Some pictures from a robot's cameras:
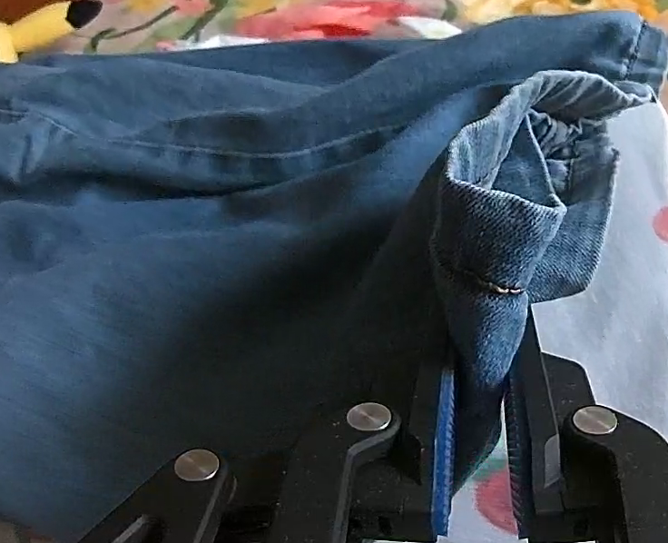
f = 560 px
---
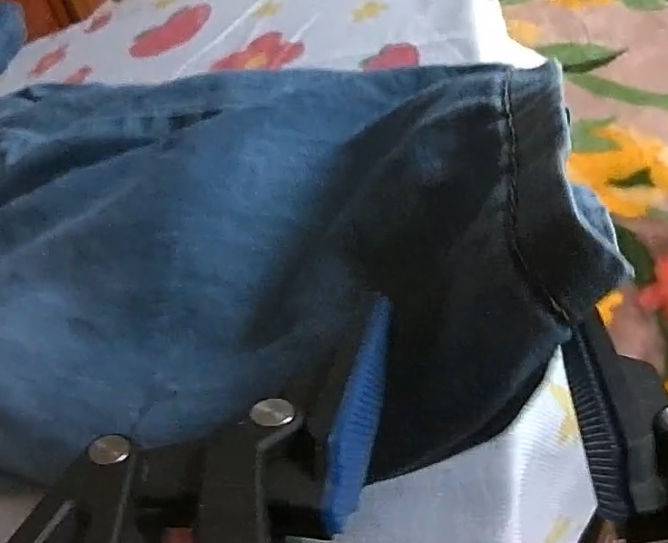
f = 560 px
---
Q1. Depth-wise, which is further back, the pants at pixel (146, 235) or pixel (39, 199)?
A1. pixel (39, 199)

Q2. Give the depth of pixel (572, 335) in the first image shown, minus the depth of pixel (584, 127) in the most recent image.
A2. -38 cm

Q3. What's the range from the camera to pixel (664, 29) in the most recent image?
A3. ~61 cm

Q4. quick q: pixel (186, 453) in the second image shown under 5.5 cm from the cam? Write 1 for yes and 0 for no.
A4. 0

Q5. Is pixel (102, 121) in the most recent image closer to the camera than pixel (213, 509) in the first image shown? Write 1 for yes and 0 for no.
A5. 0

